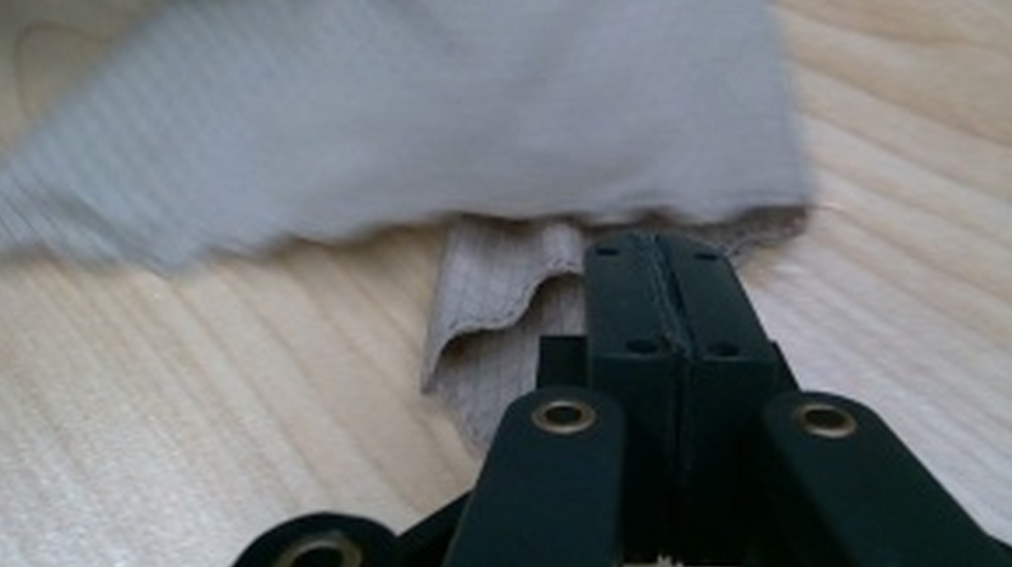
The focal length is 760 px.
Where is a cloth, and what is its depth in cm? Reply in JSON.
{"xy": [481, 40], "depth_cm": 12.6}
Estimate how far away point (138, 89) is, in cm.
13.1
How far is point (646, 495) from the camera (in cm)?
7.3
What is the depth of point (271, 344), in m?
0.114
